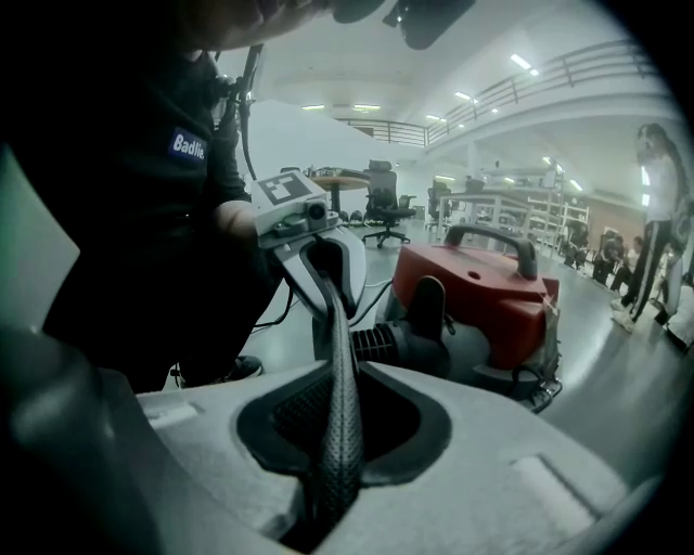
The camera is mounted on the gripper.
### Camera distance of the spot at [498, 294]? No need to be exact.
0.1 metres.

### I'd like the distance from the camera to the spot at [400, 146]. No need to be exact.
4.2 metres.

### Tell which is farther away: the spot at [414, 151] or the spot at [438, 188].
The spot at [414, 151].

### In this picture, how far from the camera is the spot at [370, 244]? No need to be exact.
2.0 metres.

